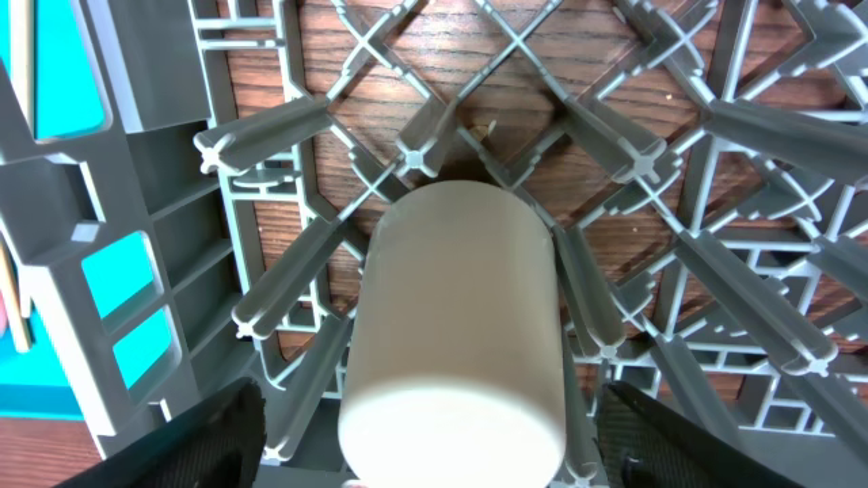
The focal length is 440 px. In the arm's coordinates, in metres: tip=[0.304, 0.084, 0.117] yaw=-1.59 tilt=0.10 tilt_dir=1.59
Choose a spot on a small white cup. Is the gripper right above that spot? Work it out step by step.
Small white cup: at (455, 338)
Spot straight below the gripper: (432, 383)
Gap right in the picture ~ 0.005 m
Gap up in the picture ~ 0.005 m
Picture right, in the arm's axes = (cos(yaw), sin(yaw)) = (cos(-1.59), sin(-1.59)) = (-0.019, -1.000)
Picture up, in the arm's axes = (-sin(yaw), cos(yaw)) = (1.000, -0.019)
Move = gap right * picture right + gap up * picture up = 0.005 * (-0.019, -1.000) + 0.005 * (1.000, -0.019) = (0.005, -0.005) m
Target = tip + move = (0.304, 0.084) + (0.005, -0.005) = (0.309, 0.079) m
Length of the move = sqrt(0.005**2 + (-0.005)**2) = 0.007 m
Lined up (within 0.02 m)? 0.007 < 0.02, so yes
